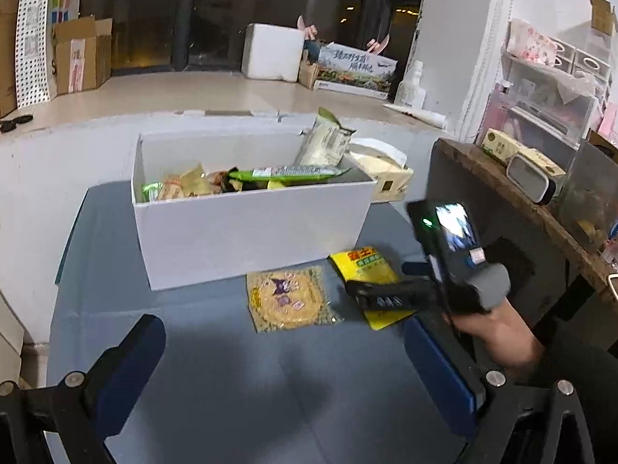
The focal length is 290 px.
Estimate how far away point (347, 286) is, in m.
0.32
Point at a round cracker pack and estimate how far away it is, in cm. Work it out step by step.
Position in the image: (288, 298)
Edge pixels: (248, 303), (326, 294)
Apparent size = sqrt((326 - 248)^2 + (303 - 294)^2) = 79 px
Real size ≈ 8.9 cm
Distance from the camera = focal length * real size / apparent size = 290 * 8.9 / 79 = 32.7 cm
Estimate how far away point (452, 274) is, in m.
0.21
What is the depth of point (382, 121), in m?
0.62
